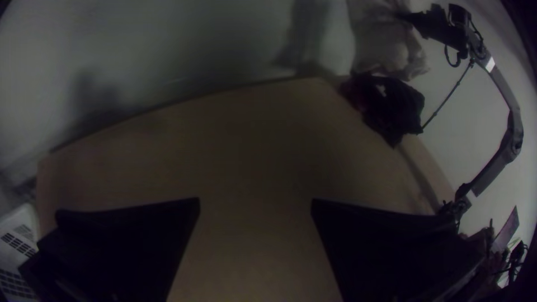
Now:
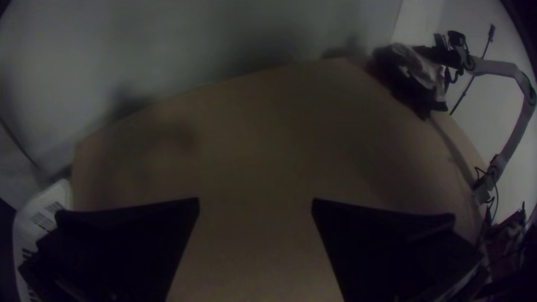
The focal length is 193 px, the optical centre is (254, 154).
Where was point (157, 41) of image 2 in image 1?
[124, 50]
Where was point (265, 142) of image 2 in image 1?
[232, 176]
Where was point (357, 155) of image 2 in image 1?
[325, 189]
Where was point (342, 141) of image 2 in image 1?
[311, 174]
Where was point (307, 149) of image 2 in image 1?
[275, 184]
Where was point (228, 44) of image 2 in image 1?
[199, 57]
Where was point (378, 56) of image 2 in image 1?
[355, 79]
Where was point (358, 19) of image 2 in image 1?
[337, 36]
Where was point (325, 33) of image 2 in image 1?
[301, 48]
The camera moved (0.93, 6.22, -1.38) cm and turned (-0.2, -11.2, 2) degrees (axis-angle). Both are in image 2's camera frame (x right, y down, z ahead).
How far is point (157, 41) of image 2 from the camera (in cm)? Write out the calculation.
In image 1: (124, 50)
Lens distortion: too large to triangulate
Depth ≈ 40.6 cm
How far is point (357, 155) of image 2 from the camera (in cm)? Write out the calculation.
In image 1: (325, 189)
Lens distortion: too large to triangulate
Depth ≈ 34.4 cm
